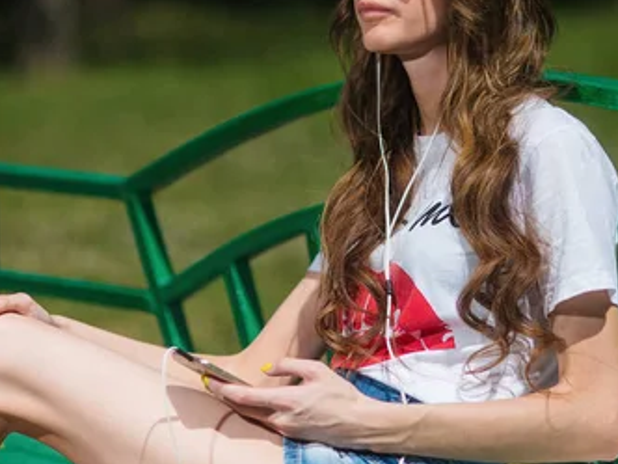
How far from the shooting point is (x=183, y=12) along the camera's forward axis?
47.4 metres

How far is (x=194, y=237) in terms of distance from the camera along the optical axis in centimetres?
1885

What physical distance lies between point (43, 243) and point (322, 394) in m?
13.6

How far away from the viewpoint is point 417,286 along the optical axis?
5.98m

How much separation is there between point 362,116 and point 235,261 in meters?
1.19

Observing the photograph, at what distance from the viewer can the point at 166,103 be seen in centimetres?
2957

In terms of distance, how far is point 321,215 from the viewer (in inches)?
264

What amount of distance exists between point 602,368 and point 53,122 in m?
22.6

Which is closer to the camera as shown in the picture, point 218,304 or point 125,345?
point 125,345

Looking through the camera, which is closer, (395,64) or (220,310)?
(395,64)

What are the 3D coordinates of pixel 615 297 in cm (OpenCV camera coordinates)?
(51, 11, 552)

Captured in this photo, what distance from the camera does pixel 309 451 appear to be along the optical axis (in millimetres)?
5674

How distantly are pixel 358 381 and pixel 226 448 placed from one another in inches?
17.0

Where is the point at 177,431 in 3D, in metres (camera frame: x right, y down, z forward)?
(-0.23, 0.34, 5.74)

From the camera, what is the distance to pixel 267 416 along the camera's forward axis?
18.9ft

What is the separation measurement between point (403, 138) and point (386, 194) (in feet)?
1.30

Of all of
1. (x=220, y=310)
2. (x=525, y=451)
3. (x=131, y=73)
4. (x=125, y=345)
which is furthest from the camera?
(x=131, y=73)

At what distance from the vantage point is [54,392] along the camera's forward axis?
5833 millimetres

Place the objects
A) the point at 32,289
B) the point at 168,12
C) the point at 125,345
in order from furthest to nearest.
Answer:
the point at 168,12 → the point at 32,289 → the point at 125,345

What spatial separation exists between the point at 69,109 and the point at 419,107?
23.1 metres

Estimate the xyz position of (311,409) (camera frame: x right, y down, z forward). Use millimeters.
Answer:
(5, 294, 5524)

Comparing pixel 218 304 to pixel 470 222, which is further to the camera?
pixel 218 304

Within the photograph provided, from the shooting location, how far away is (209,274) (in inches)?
311
